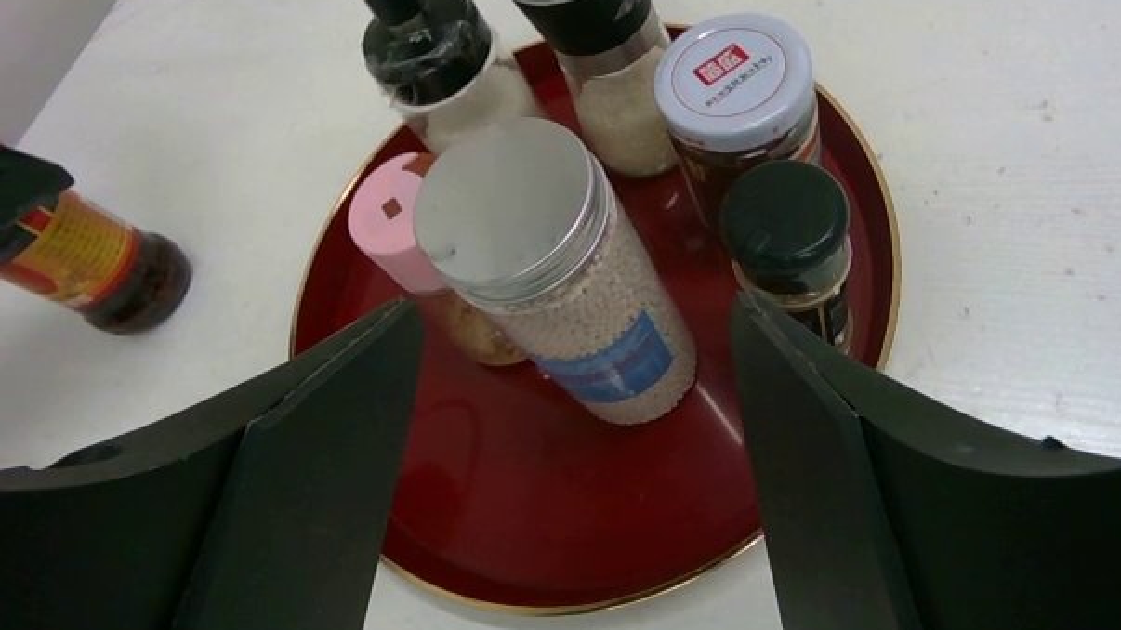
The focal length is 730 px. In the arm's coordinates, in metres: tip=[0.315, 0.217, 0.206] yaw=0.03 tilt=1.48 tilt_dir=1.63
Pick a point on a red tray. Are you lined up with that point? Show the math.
Red tray: at (534, 508)
Spot straight below the gripper: (736, 510)
Error right in the image ≈ -0.087 m
Error up in the image ≈ 0.009 m
Image right, in the arm's axes = (cos(yaw), sin(yaw)) = (cos(0.03), sin(0.03)) = (1.000, 0.030)
Image up, in the arm's axes = (-sin(yaw), cos(yaw)) = (-0.030, 1.000)
Move = error right × image right + error up × image up = -0.087 × (1.000, 0.030) + 0.009 × (-0.030, 1.000) = (-0.087, 0.006) m
Target = tip + move = (0.315, 0.217) + (-0.087, 0.006) = (0.228, 0.223) m
Length of the move = √((-0.087)² + 0.006²) = 0.087 m
Lined up (within 0.02 m)? 0.087 ≥ 0.02, so no
